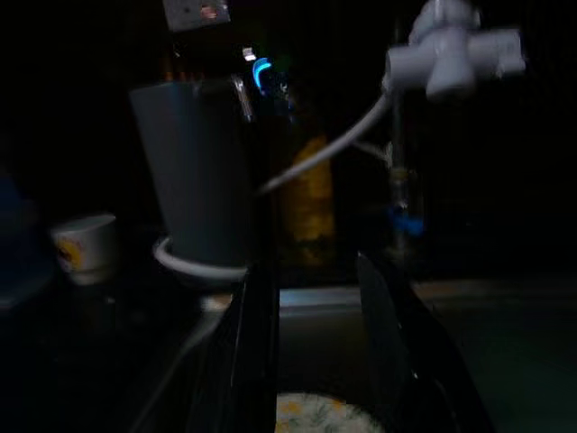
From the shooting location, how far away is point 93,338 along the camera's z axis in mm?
375

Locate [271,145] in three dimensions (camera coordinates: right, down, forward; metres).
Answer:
(-0.019, -0.083, 0.470)

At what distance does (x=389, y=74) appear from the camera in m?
0.26

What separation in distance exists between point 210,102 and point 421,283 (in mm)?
313

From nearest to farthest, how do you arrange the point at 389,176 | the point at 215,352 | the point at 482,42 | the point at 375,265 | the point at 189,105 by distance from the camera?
the point at 215,352 → the point at 375,265 → the point at 482,42 → the point at 189,105 → the point at 389,176

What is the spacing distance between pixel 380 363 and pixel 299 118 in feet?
1.29

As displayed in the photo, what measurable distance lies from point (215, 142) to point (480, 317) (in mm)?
351

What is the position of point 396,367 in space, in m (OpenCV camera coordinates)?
(0.022, 0.031, 0.072)

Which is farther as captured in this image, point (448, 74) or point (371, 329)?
point (448, 74)

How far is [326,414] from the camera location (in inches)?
13.99

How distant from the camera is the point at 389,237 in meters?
0.48

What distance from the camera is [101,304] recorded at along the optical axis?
0.45 meters

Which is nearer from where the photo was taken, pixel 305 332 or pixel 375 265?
pixel 375 265

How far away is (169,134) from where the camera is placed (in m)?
0.40

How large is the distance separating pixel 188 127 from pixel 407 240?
0.958 feet

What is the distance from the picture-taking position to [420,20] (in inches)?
9.88

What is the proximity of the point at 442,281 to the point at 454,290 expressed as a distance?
0.054 feet

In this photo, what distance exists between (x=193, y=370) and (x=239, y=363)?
356 mm

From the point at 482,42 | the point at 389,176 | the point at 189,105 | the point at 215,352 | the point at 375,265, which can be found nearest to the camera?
the point at 215,352

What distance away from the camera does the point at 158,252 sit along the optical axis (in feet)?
1.47

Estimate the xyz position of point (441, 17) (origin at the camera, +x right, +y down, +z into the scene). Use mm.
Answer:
(103, -128, 240)

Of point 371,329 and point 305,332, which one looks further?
point 305,332

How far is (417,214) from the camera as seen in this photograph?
0.40 m
